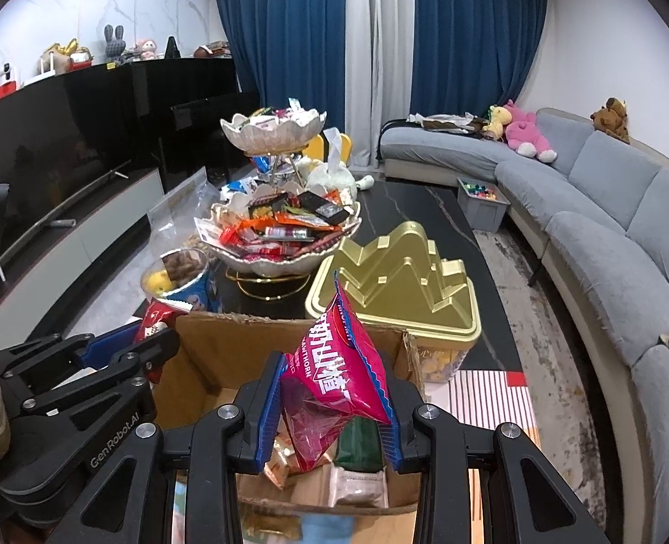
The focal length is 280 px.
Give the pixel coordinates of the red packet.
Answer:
(154,321)

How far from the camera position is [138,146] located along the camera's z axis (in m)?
1.313

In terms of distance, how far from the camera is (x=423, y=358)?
1.041 feet

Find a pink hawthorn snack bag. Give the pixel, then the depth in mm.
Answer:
[336, 370], 91 mm

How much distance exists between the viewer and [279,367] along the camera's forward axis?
3.98 inches

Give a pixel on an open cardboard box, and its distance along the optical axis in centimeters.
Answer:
[240,346], 25.9 centimeters

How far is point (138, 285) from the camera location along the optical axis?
3.655ft

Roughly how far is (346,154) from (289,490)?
3.887 feet

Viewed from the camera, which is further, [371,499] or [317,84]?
[317,84]

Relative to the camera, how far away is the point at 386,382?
8.8 centimetres

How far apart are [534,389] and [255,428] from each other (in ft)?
3.220

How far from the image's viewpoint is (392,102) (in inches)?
82.42

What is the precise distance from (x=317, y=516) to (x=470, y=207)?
1545mm

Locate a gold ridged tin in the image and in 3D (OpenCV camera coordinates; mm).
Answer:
[396, 286], at (64, 15, 288)

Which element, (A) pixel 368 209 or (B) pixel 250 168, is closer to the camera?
(A) pixel 368 209

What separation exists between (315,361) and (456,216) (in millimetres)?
762

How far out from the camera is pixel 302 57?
1855mm

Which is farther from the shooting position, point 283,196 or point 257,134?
point 283,196

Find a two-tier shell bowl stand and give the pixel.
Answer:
(292, 262)

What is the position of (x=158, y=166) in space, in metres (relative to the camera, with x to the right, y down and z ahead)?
(-1.047, -0.644, 1.380)

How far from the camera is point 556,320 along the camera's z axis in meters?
0.928

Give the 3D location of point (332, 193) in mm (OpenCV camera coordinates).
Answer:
(-4, -152, 535)
